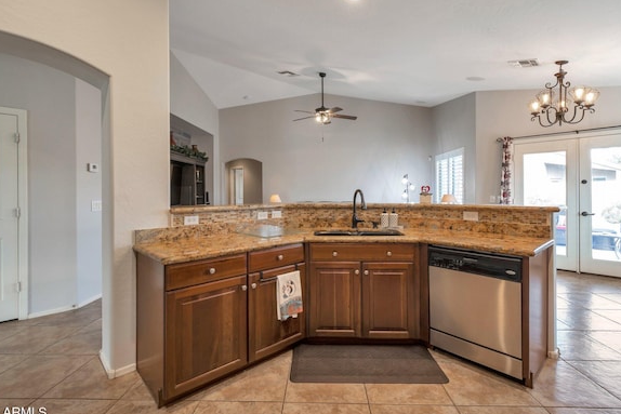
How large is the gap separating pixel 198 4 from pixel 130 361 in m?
3.23

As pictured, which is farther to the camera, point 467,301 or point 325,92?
point 325,92

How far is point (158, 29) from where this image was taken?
2319mm

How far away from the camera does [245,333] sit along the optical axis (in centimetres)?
211

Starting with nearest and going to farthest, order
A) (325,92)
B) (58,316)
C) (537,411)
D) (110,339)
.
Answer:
(537,411), (110,339), (58,316), (325,92)

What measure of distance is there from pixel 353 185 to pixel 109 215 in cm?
523

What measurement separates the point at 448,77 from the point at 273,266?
432 centimetres

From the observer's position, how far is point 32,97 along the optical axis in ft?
10.2

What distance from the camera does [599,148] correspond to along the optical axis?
457 cm

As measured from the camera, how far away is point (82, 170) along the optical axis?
347cm

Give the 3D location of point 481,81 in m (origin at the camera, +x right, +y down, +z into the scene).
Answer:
(2.72, -1.99, 4.91)

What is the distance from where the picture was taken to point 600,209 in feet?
15.1

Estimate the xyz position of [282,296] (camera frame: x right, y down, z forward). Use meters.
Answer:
(-0.20, 0.64, 2.27)

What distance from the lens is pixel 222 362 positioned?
2.01 m

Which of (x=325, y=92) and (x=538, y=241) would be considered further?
(x=325, y=92)

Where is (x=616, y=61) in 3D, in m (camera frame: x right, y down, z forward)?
(3.80, -1.82, 3.83)

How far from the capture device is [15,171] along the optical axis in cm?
305

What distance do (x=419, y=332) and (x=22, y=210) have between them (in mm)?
3816

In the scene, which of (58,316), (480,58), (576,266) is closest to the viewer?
(58,316)

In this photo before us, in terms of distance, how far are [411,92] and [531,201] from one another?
9.22 ft

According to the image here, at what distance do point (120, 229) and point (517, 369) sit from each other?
9.01ft

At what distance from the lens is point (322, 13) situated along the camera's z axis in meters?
3.17

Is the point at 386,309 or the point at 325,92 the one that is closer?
the point at 386,309
